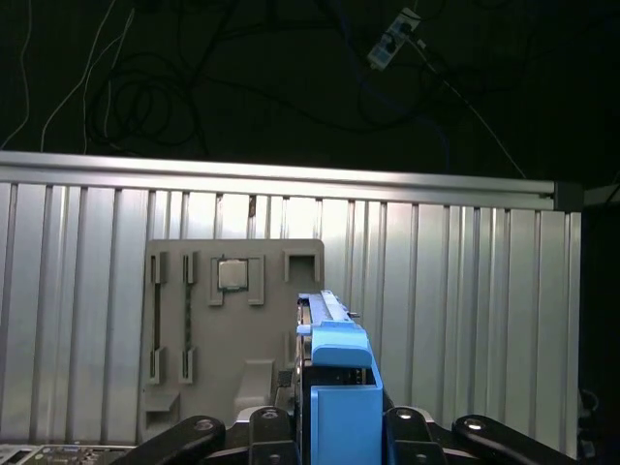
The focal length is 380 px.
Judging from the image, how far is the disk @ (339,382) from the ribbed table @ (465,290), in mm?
396mm

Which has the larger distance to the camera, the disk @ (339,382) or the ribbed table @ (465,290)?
the ribbed table

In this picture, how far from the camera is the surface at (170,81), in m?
1.242m

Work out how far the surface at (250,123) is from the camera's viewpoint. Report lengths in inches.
49.3in

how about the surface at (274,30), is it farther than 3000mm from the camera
no

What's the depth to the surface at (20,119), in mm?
1219mm

